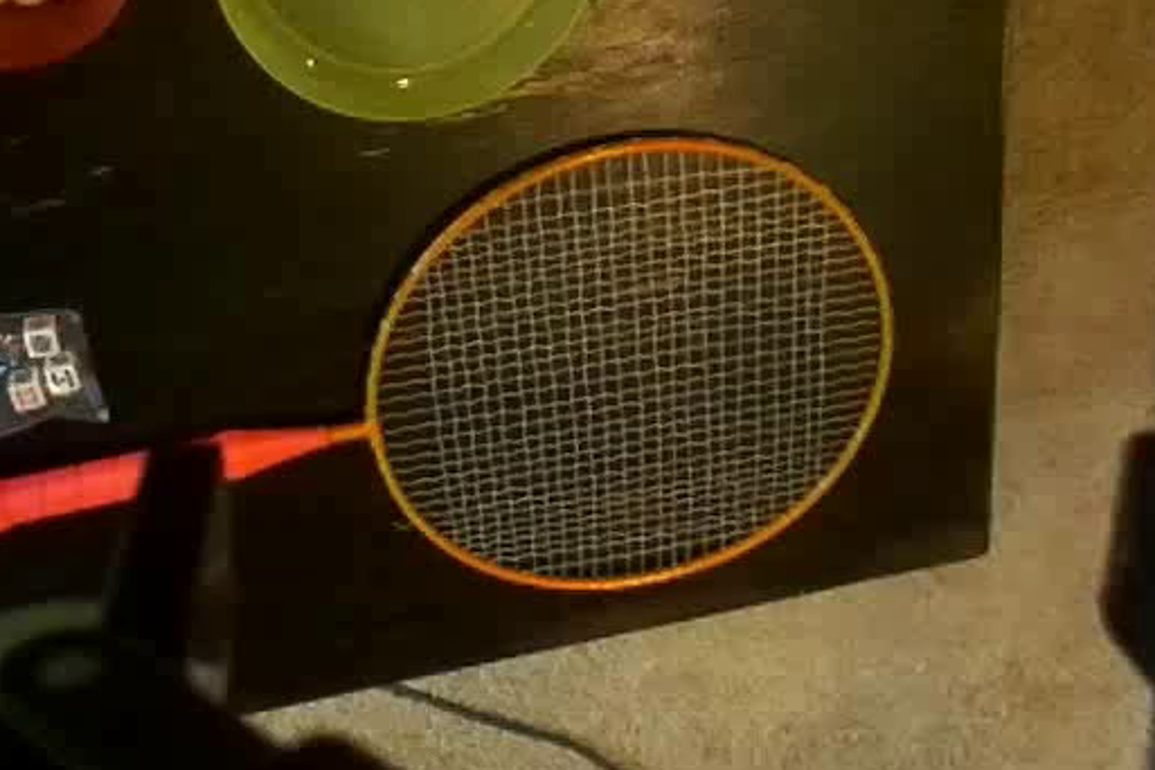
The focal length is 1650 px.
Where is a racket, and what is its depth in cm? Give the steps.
Location: (629, 372)
Endpoints: (434, 542), (825, 189)
Span in the image = √((825 - 434)² + (542 - 189)²) = 527 px
Real span ≈ 29.8 cm
Distance from the camera = focal length · real span / span in the image = 1650 · 29.8 / 527 = 93.3 cm
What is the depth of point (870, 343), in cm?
92.7
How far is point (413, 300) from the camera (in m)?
0.879
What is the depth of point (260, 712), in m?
1.067
